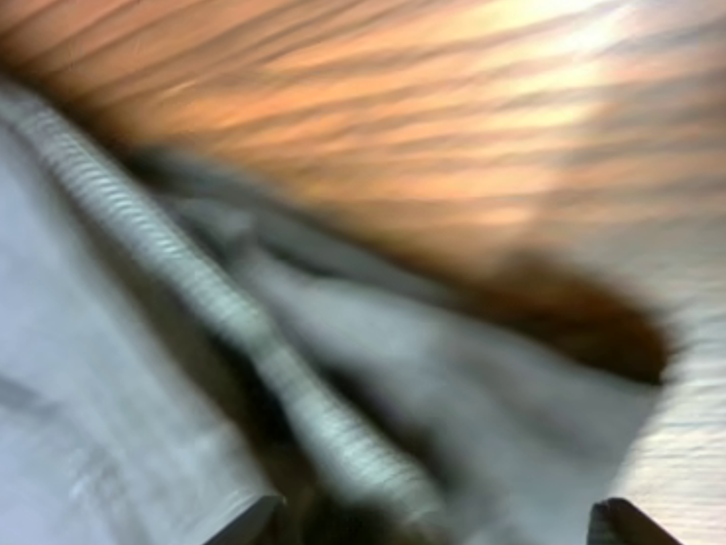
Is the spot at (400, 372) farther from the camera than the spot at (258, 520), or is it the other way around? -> spot at (400, 372)
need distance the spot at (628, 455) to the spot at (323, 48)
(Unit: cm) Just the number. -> 12.5
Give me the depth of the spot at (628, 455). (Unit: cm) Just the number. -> 15.5
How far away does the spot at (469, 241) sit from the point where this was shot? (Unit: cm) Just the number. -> 15.3
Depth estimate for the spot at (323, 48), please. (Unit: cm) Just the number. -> 15.0
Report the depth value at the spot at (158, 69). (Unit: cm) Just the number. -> 17.5
